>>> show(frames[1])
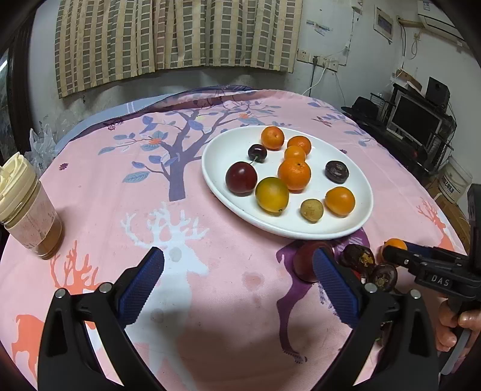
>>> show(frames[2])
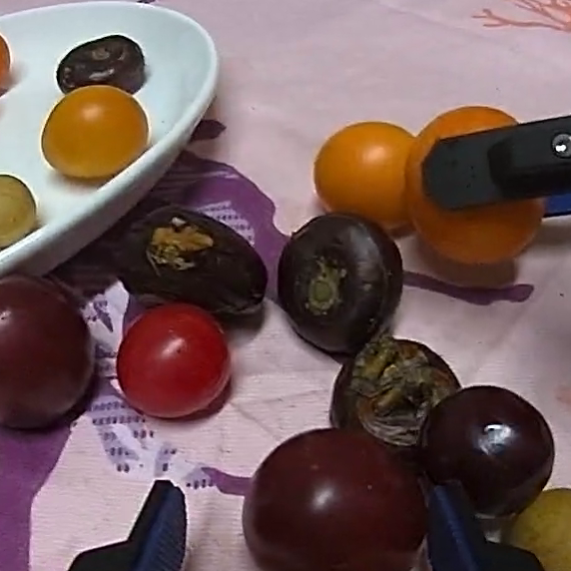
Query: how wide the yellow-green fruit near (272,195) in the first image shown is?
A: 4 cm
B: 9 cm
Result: A
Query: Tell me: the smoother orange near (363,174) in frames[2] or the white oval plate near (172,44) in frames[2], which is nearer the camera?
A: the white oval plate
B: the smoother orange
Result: B
